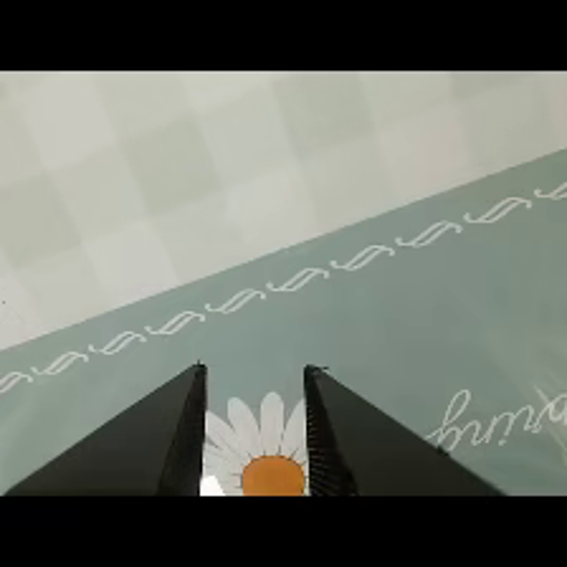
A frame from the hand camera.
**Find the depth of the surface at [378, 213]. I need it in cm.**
29.7 centimetres

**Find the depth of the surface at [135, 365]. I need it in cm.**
32.9 centimetres

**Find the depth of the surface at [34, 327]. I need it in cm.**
32.3 centimetres

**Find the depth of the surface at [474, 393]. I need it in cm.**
32.9 centimetres

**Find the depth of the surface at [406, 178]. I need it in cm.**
29.0 centimetres

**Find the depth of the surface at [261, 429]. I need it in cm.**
34.0 centimetres

